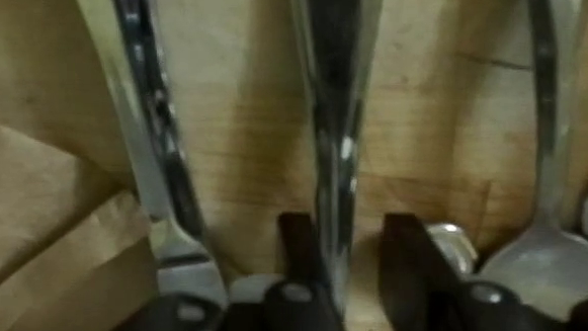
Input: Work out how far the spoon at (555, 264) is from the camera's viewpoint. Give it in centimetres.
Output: 18.3 cm
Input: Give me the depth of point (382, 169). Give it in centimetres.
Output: 17.0 cm
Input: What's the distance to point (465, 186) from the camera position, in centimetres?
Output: 17.5 cm
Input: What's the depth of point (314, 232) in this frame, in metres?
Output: 0.156 m
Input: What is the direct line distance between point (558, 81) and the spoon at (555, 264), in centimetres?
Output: 5.0 cm
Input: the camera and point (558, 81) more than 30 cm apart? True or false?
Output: false
